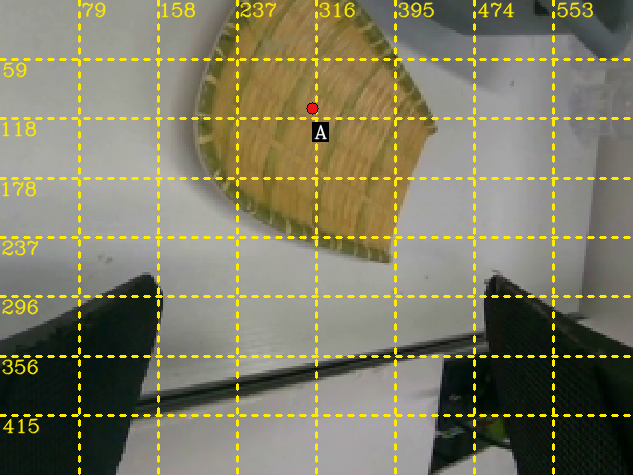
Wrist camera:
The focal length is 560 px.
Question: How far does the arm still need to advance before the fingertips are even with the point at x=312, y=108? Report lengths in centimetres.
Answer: 23.4cm

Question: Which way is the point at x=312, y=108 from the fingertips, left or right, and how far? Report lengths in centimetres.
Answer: left 1.6cm

